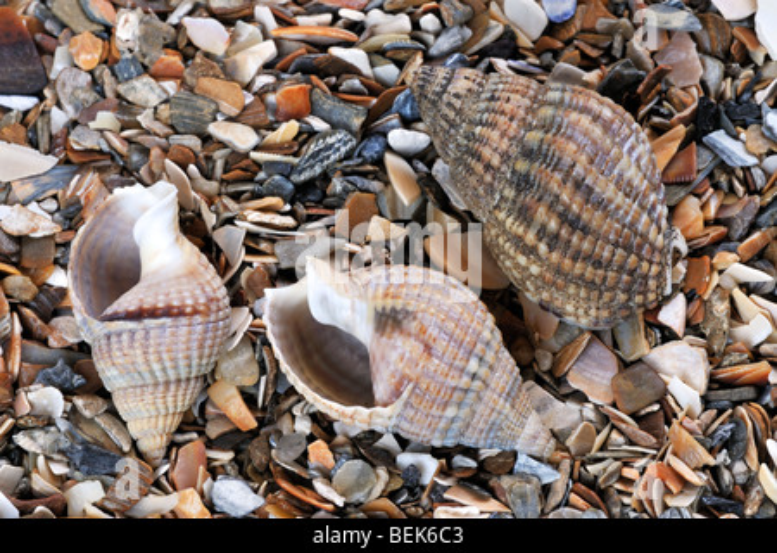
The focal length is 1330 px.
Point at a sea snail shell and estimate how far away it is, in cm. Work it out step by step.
Position in the image: (403, 358)
Opposite edges: (268, 296), (551, 438)
Span in the image = sqrt((551 - 268)^2 + (438 - 296)^2) = 317 px
Actual span: about 2.5 cm
Distance = focal length * actual span / span in the image = 1330 * 2.5 / 317 = 10.5 cm
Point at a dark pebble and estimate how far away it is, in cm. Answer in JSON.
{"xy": [92, 458], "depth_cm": 11.0}
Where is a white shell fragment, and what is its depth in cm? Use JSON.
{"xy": [208, 33], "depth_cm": 11.8}
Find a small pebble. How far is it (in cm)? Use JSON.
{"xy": [233, 135], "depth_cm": 11.5}
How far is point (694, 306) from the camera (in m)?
0.114
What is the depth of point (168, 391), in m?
0.110
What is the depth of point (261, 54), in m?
0.118
